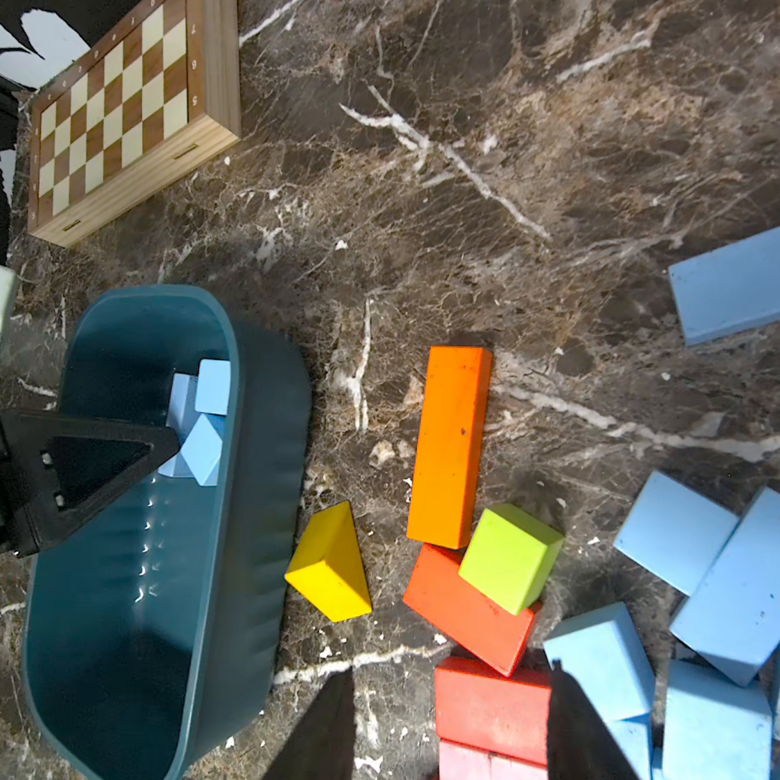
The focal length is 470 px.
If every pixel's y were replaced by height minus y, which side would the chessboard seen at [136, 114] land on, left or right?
left
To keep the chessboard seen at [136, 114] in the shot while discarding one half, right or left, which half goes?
right
